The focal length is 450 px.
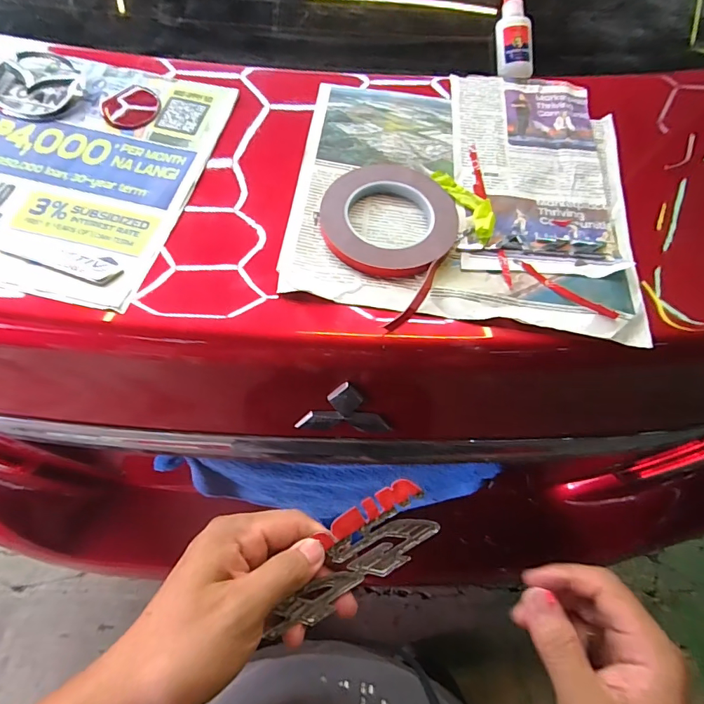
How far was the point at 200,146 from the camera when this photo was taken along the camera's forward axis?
0.446m

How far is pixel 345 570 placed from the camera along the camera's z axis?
278 mm

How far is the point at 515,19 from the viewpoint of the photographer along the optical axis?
52.1cm

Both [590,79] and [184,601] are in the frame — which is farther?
[590,79]

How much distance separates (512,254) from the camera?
410 millimetres

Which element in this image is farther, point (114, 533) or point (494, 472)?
point (114, 533)

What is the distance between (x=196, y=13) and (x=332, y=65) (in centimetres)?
17.0

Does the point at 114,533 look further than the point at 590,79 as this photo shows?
Yes

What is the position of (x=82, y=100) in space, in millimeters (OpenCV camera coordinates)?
(-283, -264, 464)

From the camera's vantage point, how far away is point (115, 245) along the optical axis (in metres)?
0.388

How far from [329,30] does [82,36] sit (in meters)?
0.308

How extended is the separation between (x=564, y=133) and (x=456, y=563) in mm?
680

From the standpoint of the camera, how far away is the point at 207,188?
423mm

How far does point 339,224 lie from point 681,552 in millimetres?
1735

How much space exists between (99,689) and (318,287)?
28.7 cm

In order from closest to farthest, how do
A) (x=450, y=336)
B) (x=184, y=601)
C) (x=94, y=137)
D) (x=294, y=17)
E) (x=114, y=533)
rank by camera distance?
(x=184, y=601) < (x=450, y=336) < (x=94, y=137) < (x=294, y=17) < (x=114, y=533)

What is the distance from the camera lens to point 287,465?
59.1 centimetres

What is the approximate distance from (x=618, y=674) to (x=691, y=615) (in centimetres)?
166.5

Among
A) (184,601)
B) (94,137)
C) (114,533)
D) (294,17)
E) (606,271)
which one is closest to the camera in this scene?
(184,601)

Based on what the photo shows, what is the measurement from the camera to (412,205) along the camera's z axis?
0.430 metres

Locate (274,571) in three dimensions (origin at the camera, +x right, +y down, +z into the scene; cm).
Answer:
(-4.3, 12.2, 24.7)

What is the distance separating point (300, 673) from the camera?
0.339 metres

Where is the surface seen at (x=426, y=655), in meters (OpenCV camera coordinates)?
(0.184, 0.750, 1.104)
